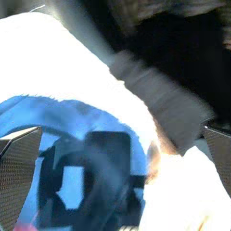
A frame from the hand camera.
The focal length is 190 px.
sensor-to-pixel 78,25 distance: 21.3 cm.
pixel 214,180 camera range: 18.4 cm.
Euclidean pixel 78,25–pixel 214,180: 21.7 cm.
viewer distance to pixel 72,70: 21.6 cm.
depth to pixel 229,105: 18.9 cm.
